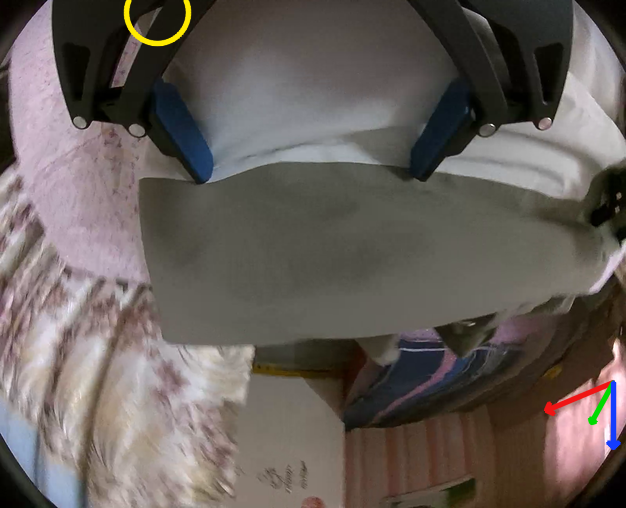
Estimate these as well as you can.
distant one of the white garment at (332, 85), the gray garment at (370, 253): the gray garment
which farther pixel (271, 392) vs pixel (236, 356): pixel (271, 392)
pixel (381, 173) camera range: 11.1 cm
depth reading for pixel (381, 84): 8.2 cm
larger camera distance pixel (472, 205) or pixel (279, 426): pixel (279, 426)
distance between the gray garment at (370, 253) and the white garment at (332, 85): 8.5 cm
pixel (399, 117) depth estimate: 9.2 cm
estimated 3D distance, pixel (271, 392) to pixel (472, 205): 238.1 cm
